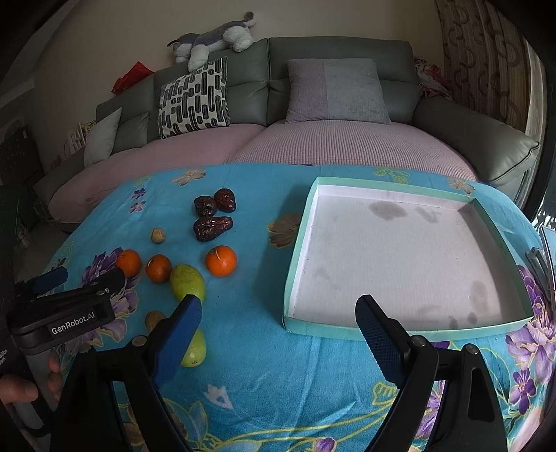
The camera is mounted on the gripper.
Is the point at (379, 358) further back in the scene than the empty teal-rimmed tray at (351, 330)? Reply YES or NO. NO
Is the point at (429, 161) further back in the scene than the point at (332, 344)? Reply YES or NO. YES
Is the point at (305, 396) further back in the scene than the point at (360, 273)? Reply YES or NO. NO
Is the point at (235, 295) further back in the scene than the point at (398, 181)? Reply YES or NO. NO
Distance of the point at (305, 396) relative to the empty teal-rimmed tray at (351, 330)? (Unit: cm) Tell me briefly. Around 6.3 centimetres.
